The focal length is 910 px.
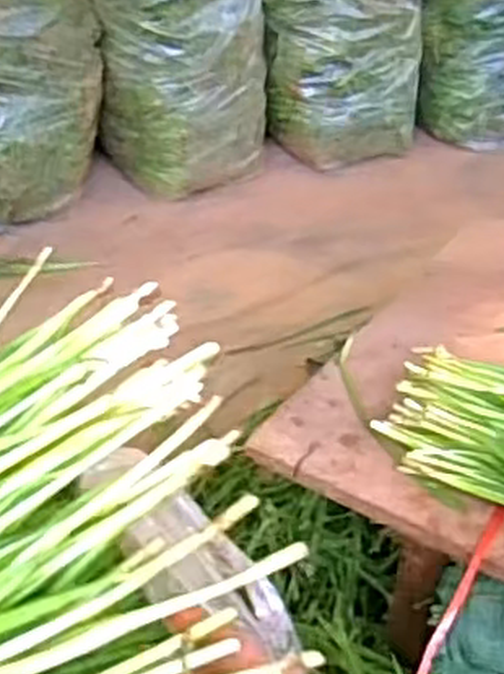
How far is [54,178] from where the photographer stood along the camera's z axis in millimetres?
1539

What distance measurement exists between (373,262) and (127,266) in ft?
1.336

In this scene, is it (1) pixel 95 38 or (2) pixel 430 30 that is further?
(2) pixel 430 30

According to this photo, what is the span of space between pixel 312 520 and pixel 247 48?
2.976 feet

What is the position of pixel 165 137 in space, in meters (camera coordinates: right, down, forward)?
(-0.149, -0.342, 1.558)

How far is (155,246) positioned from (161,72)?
0.293m

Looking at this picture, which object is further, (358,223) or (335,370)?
(358,223)

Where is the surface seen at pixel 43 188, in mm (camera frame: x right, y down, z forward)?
(-349, -250, 1534)

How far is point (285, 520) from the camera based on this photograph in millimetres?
955

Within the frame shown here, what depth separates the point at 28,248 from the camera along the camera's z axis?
62.20 inches

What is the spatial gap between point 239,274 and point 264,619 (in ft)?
2.912

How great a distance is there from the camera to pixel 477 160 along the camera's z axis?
5.772ft

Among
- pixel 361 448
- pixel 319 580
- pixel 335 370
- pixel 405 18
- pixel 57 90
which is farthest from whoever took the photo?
pixel 405 18

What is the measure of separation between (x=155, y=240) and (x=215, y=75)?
299 mm

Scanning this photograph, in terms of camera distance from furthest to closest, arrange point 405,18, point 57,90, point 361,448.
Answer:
1. point 405,18
2. point 57,90
3. point 361,448

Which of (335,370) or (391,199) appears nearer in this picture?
(335,370)

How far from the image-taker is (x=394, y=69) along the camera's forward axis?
1.668 meters

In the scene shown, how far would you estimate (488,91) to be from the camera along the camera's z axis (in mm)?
1729

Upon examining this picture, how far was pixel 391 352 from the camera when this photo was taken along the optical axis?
73.6cm

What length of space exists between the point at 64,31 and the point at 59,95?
0.334ft

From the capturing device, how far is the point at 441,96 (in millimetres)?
1768

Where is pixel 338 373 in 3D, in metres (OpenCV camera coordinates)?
(0.068, 0.028, 0.718)

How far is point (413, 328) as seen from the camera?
0.764m
